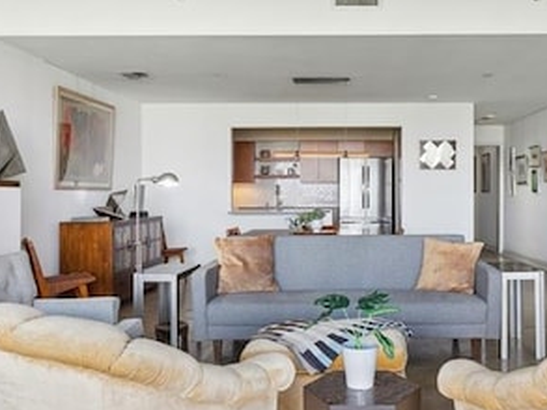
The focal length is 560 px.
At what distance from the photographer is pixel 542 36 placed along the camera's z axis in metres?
4.39

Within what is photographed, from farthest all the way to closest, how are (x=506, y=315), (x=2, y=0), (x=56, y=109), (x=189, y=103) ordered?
(x=189, y=103)
(x=56, y=109)
(x=2, y=0)
(x=506, y=315)

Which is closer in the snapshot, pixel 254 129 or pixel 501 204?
pixel 254 129

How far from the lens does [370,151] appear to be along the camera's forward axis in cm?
834

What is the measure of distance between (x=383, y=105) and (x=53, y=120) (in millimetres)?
4244

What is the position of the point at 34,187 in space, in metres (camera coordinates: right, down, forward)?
(-2.20, -0.17, 5.64)

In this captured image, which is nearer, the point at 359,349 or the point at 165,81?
the point at 359,349

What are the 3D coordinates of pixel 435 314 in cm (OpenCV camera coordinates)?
(114, 76, 379)

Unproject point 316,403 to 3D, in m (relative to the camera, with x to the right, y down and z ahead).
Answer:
(0.15, 0.64, 1.82)

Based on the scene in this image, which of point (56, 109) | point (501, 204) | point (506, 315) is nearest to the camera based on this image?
point (506, 315)

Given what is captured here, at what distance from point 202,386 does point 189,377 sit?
7 centimetres

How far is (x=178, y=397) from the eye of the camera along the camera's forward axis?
5.39ft

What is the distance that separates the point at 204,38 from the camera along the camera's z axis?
4811 mm

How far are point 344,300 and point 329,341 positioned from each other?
21.9 inches

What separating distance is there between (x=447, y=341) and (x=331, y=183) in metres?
4.43

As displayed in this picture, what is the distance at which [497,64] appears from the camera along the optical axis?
5404 mm

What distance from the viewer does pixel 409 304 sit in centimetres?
384

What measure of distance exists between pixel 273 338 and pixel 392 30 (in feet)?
8.99

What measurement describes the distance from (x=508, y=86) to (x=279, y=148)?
3583 millimetres

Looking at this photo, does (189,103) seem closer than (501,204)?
Yes

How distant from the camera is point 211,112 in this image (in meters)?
8.20

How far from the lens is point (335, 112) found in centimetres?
790

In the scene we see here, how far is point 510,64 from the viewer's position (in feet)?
17.7
